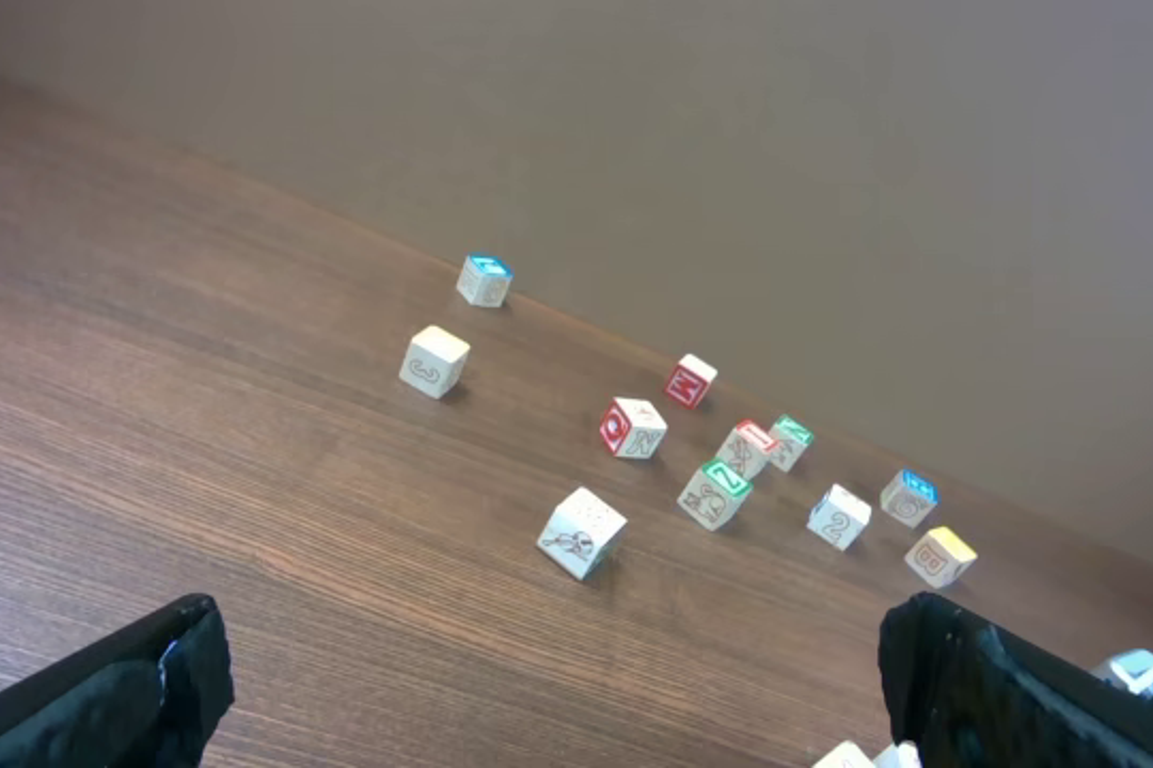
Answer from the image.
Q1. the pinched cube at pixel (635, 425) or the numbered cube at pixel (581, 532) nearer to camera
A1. numbered cube

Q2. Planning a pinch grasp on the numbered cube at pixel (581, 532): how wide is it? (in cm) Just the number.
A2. 3.3

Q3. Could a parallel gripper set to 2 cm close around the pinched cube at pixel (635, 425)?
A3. no

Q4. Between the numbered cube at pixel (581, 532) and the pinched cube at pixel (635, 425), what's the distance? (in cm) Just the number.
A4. 12.2

